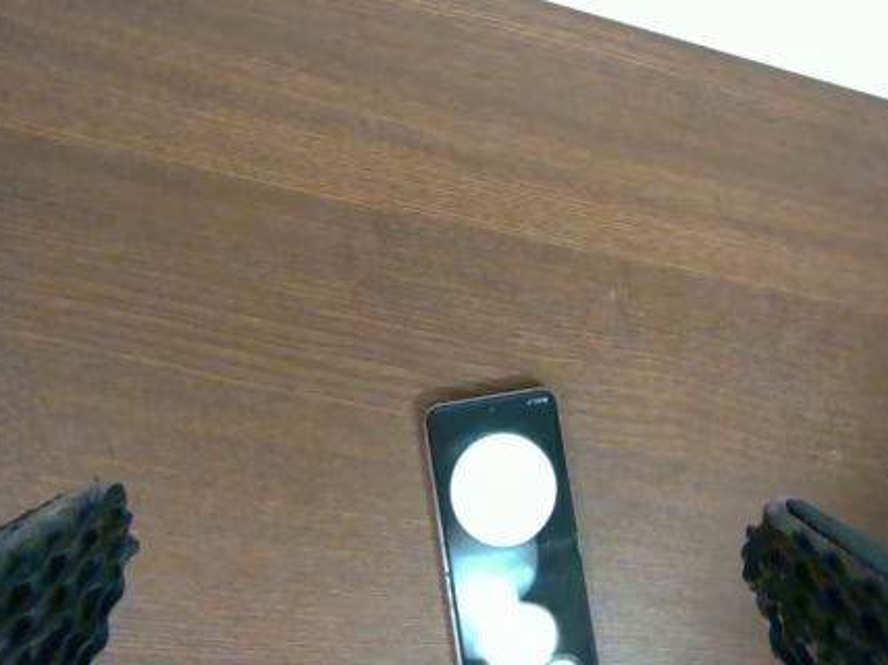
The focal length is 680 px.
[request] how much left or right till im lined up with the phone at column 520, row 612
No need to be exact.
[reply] right by 3 centimeters
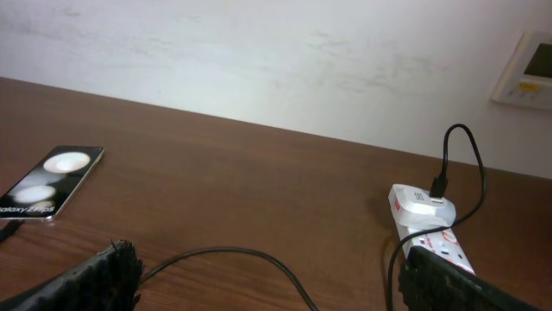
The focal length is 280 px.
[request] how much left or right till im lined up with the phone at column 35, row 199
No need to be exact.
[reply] left by 29 centimeters
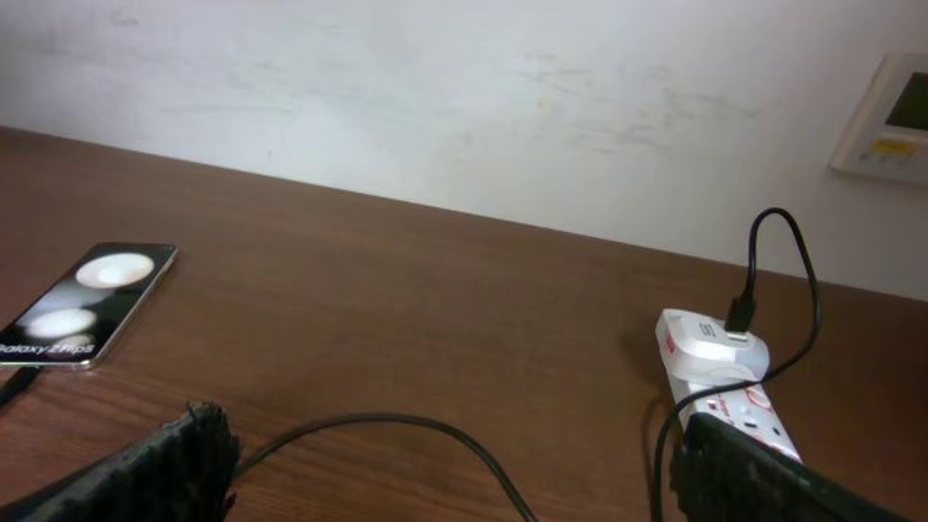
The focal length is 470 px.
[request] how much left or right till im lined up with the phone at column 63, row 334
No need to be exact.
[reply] left by 29 centimeters
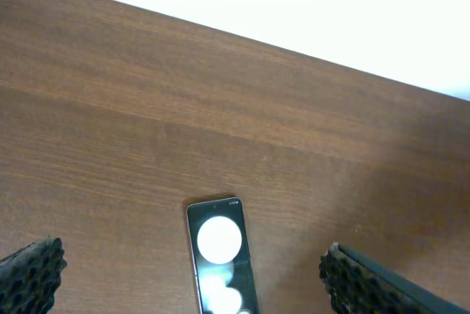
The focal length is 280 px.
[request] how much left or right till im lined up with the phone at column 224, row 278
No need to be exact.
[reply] right by 3 centimeters
